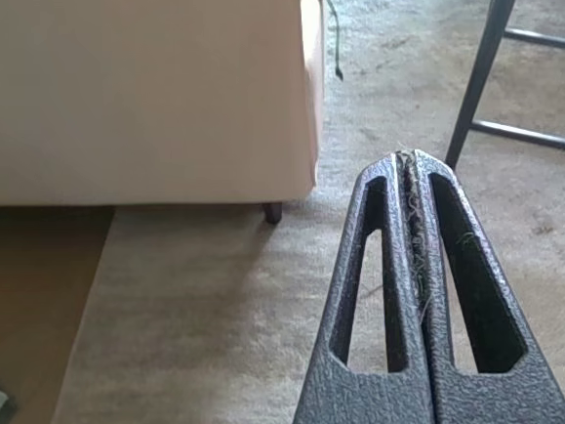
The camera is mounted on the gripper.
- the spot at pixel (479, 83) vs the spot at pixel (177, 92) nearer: spot at pixel (177, 92)
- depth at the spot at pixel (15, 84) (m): 0.97
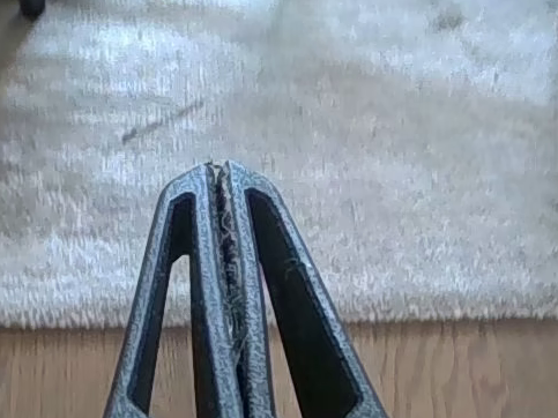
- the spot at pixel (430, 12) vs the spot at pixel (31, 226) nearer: spot at pixel (31, 226)
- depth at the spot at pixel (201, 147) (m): 0.85
